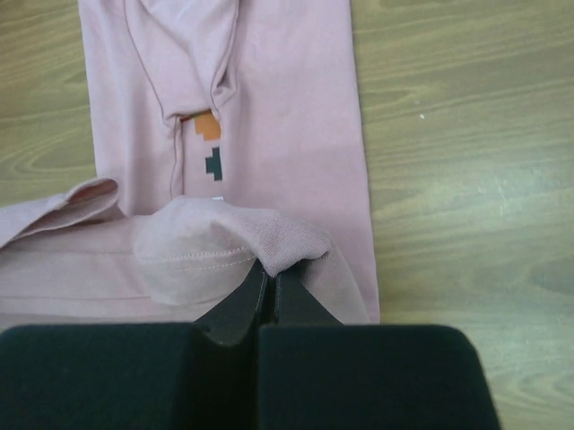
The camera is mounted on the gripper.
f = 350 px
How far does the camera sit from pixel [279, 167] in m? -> Depth: 0.277 metres.
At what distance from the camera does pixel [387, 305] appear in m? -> Estimated at 0.251 metres.
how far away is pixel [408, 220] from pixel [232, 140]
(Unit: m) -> 0.151 metres
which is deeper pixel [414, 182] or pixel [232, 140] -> Pixel [232, 140] is more distant.
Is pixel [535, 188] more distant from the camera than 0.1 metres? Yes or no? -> Yes.
